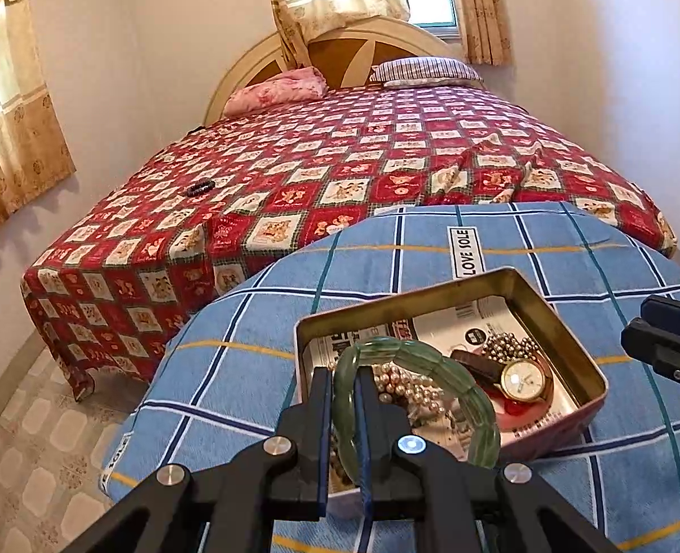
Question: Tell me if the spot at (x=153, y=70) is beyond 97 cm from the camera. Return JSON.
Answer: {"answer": true}

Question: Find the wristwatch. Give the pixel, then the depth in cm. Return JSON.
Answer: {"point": [524, 381], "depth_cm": 22}

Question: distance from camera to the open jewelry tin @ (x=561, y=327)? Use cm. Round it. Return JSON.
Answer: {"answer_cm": 22}

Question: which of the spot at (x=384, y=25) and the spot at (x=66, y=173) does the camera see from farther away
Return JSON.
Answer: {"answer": "spot at (x=384, y=25)"}

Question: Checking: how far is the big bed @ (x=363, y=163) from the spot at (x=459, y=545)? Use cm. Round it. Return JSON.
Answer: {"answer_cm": 68}

